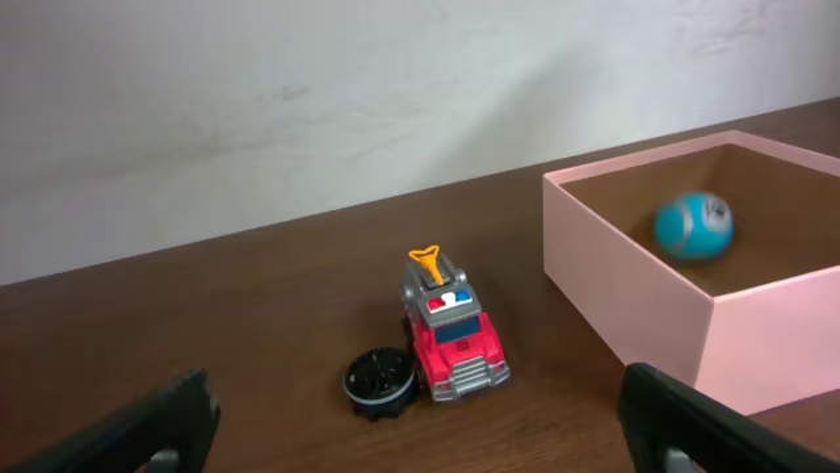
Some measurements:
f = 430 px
Input: Going straight to the red toy truck from the blue ball, does the wrist move toward the image's left or right side?
Output: left
Input: Suppose a haze effect is added that grows stronger toward the top of the picture; which of the red toy truck or the blue ball looks hazier?
Output: the blue ball
Input: If the blue ball is pushed straight away from the red toy truck, which way does the blue ball slide in the image, right or left?
Output: right
